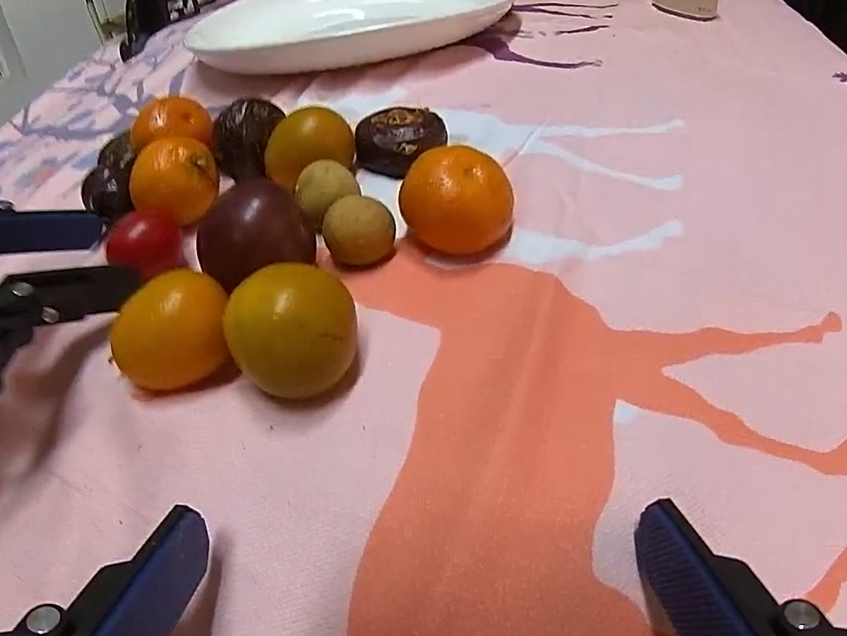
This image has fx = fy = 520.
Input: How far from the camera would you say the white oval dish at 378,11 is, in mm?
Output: Approximately 362 mm.
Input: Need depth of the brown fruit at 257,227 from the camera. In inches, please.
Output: Roughly 5.7 in.
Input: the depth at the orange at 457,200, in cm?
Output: I'd estimate 15.5 cm.
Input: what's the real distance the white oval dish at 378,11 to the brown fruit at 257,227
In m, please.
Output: Roughly 0.335 m.
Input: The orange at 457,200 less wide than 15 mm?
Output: no
